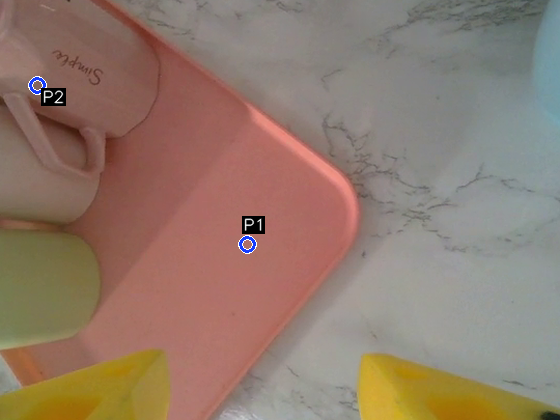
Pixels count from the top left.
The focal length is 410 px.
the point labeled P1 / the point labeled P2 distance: 154 millimeters.
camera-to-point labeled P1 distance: 261 millimeters.
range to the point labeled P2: 227 millimeters.
